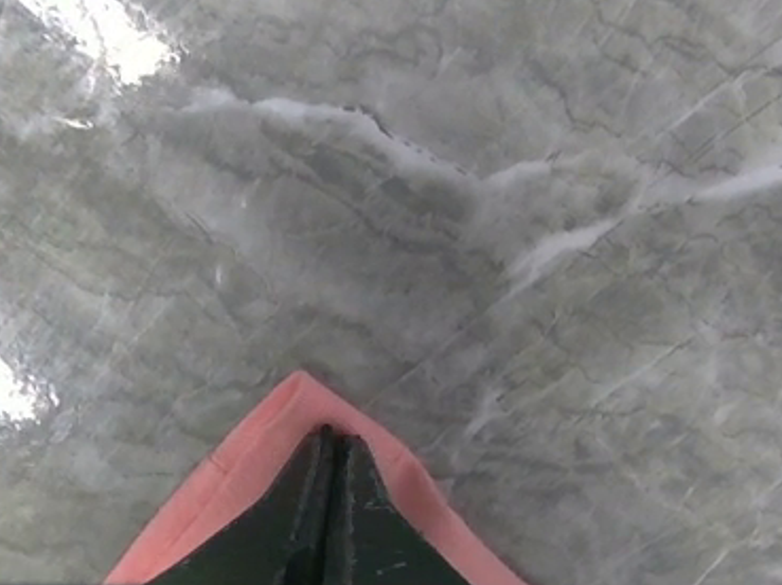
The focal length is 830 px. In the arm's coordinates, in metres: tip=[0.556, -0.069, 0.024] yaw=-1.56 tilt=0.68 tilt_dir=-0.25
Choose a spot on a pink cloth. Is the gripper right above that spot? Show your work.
Pink cloth: at (236, 475)
Spot straight below the gripper: (333, 442)
Gap right in the image ≈ -0.018 m
Gap up in the image ≈ -0.005 m
Image right, in the arm's axes = (cos(yaw), sin(yaw)) = (cos(-1.56), sin(-1.56)) = (0.011, -1.000)
Image up, in the arm's axes = (-sin(yaw), cos(yaw)) = (1.000, 0.011)
Move = gap right * image right + gap up * image up = -0.018 * (0.011, -1.000) + (-0.005) * (1.000, 0.011) = (-0.005, 0.018) m
New position = tip + move = (0.556, -0.069) + (-0.005, 0.018) = (0.551, -0.051) m
Distance to move = sqrt((-0.005)^2 + 0.018^2) = 0.019 m
Lined up (within 0.02 m)? 0.019 < 0.02, so yes
